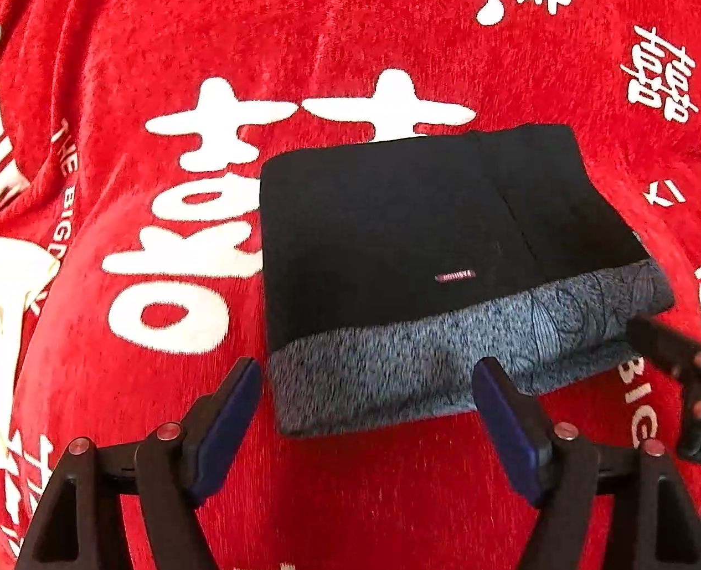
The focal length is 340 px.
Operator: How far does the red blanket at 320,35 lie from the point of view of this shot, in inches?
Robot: Approximately 10.2 inches
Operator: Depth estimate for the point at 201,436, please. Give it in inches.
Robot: Approximately 2.9 inches
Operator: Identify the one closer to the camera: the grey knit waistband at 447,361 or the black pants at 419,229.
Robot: The grey knit waistband
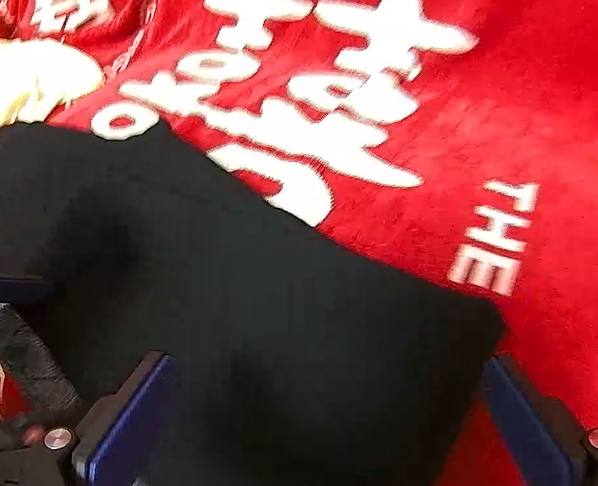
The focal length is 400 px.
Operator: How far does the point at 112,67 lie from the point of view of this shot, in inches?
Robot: Approximately 22.0 inches
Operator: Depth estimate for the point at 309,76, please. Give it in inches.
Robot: Approximately 14.3 inches
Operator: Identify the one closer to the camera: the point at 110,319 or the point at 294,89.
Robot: The point at 110,319
